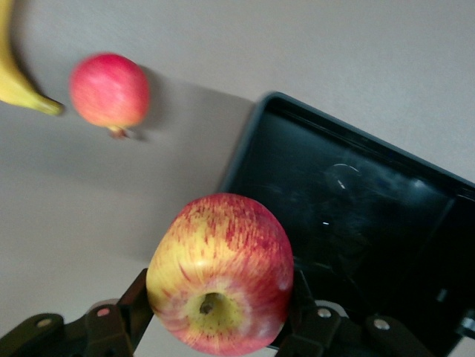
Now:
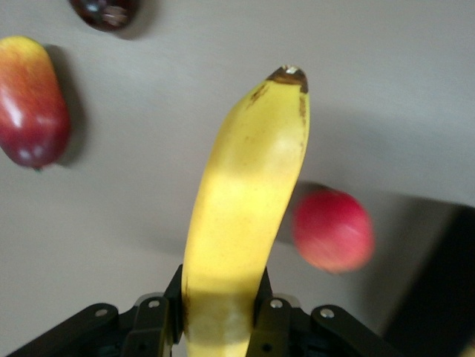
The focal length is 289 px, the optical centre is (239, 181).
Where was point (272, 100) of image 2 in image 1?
out of view
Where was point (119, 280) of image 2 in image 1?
out of view
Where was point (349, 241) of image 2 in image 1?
[109, 89]
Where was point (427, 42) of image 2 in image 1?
out of view
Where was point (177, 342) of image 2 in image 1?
on the gripper
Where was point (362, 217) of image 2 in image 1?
[126, 71]
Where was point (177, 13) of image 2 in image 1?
out of view
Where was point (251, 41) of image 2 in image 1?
out of view
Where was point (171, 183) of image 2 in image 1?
out of view
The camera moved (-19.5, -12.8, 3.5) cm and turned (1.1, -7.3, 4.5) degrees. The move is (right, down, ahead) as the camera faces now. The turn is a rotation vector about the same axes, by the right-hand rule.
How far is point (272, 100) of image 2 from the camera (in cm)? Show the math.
In image 1: out of view, so can't triangulate
Estimated depth: about 10.5 cm
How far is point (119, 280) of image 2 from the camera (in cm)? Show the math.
In image 1: out of view, so can't triangulate
Estimated depth: about 36.3 cm
